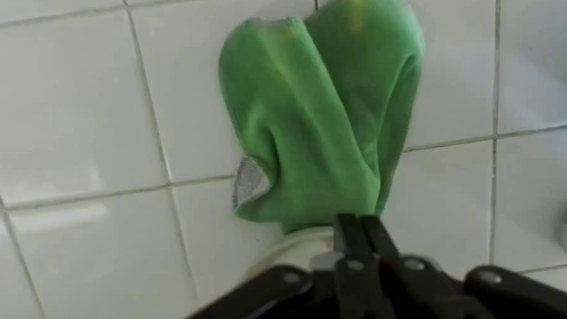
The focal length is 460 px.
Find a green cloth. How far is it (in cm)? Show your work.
Position in the image: (322, 130)
Opposite edges: (231, 122), (414, 100)
Size in pixels = √((414 − 231)² + (122 − 100)²) = 184 px
Real size ≈ 11.7 cm
Depth = focal length × real size ÷ size in pixels = 460 × 11.7 ÷ 184 = 29.2 cm
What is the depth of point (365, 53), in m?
0.273
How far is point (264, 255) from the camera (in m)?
0.327
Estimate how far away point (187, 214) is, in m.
0.319
